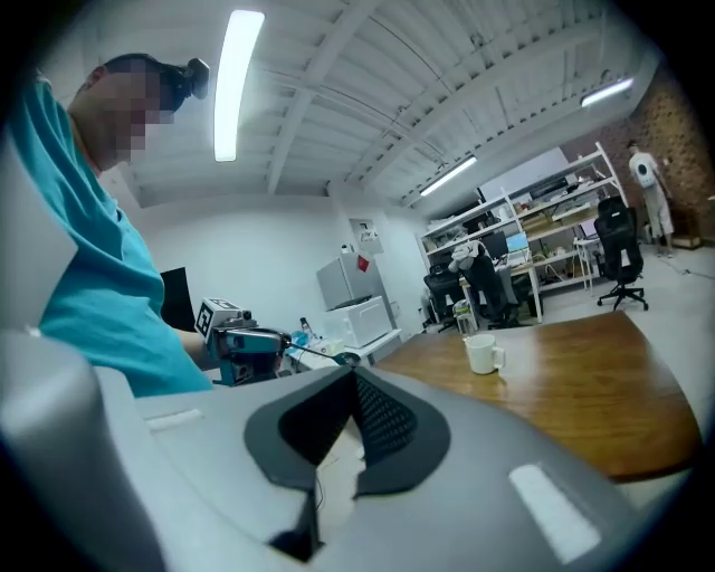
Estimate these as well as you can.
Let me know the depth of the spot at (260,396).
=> Roughly 2.4 in from the viewpoint.
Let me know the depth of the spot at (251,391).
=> Roughly 2.5 in from the viewpoint.
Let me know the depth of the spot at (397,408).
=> Roughly 2.5 in from the viewpoint.
